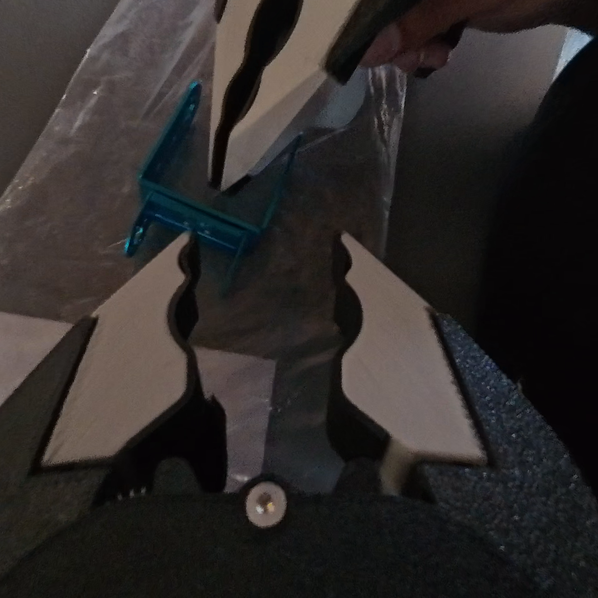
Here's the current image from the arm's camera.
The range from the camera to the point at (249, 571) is 4.8 centimeters.
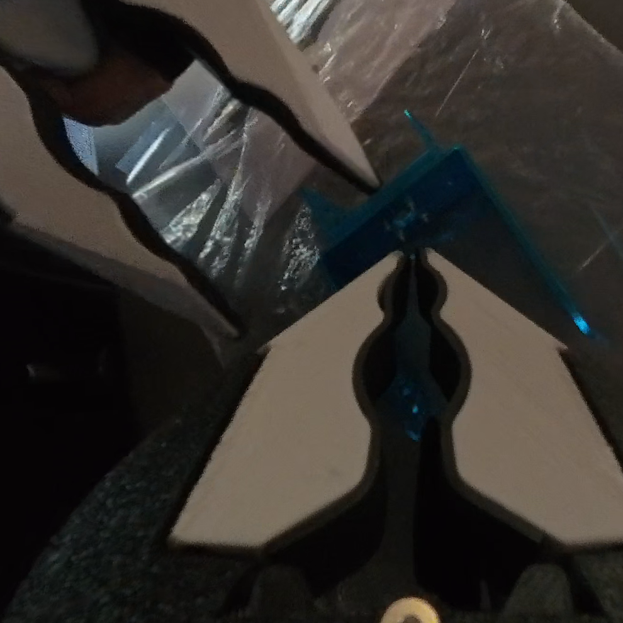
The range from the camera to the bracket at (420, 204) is 15.6 centimeters.
